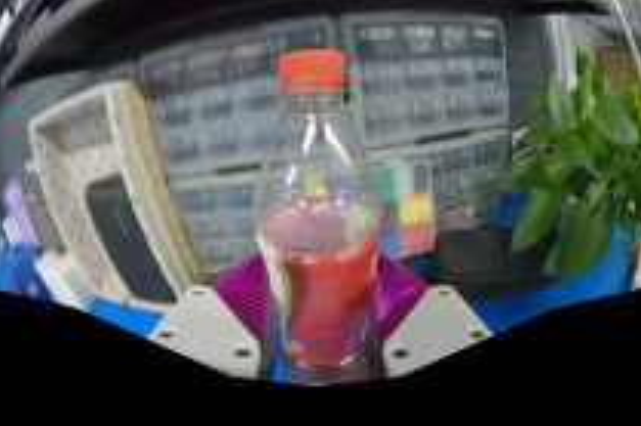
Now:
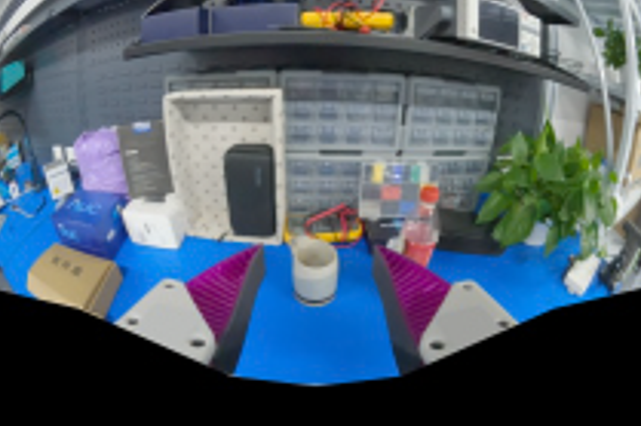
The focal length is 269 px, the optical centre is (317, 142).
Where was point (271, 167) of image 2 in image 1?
[129, 206]
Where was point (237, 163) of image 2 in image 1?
[98, 205]
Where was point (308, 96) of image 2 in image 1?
[178, 85]
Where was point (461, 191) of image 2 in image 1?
[474, 195]
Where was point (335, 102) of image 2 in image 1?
[221, 85]
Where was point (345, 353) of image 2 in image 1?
out of view
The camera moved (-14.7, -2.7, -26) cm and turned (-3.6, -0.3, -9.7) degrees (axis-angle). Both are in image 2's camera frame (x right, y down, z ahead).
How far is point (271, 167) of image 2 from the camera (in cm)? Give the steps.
In image 1: (129, 206)
Lens distortion: too large to triangulate
Depth by eye: about 53.0 cm
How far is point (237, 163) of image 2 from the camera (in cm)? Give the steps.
In image 1: (98, 205)
Lens distortion: too large to triangulate
Depth by eye: about 52.1 cm
